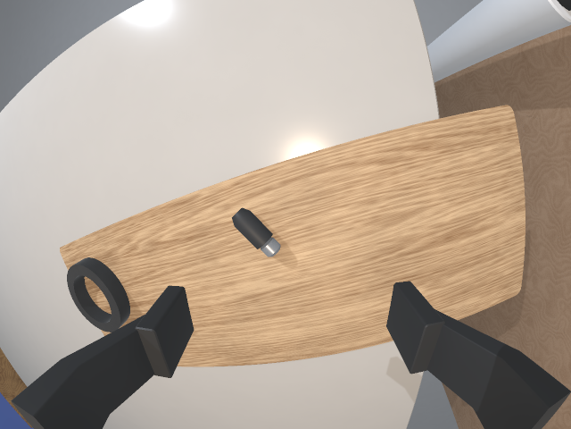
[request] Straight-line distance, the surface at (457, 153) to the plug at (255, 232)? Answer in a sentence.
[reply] A string stretched from the surface at (457, 153) to the plug at (255, 232) would measure 195 mm.
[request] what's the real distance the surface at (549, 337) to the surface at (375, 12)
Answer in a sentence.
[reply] The straight-line distance between the surface at (549, 337) and the surface at (375, 12) is 632 mm.
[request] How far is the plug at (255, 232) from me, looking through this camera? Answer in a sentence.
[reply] The range from the camera to the plug at (255, 232) is 223 mm.
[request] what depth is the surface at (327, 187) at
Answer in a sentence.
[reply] The camera's distance to the surface at (327, 187) comes out to 224 mm.
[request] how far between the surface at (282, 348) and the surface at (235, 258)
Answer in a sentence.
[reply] A string stretched from the surface at (282, 348) to the surface at (235, 258) would measure 123 mm.
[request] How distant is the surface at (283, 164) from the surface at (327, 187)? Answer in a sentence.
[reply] The distance separating the surface at (327, 187) and the surface at (283, 164) is roughly 43 mm.
